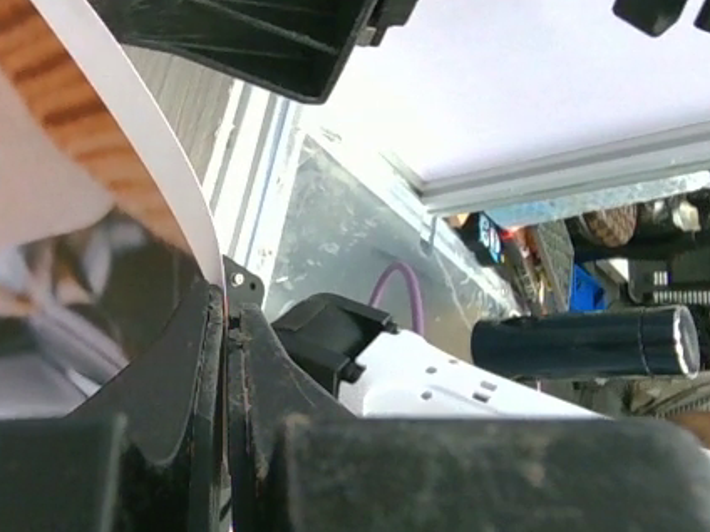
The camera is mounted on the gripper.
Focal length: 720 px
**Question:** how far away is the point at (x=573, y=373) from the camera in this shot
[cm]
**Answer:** Around 79.6cm.

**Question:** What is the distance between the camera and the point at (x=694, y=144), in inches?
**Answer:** Around 26.1in.

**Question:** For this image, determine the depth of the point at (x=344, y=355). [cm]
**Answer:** Around 40.8cm.

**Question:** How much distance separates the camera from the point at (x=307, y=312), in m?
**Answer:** Around 0.442m.

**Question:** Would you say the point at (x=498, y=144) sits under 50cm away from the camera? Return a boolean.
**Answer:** False

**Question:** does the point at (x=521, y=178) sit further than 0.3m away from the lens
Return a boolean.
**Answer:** True

